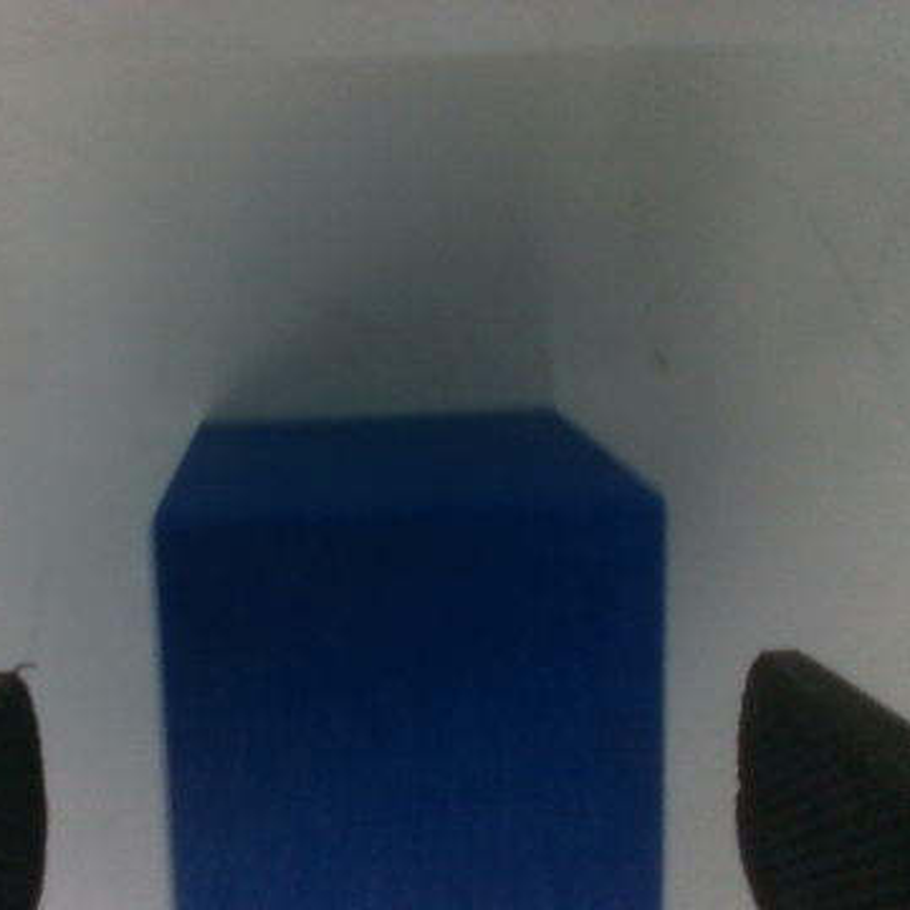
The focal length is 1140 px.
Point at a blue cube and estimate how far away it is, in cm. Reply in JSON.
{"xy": [410, 661], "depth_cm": 11.6}
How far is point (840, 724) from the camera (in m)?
0.10
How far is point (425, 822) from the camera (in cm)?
11.9
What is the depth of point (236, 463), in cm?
14.0
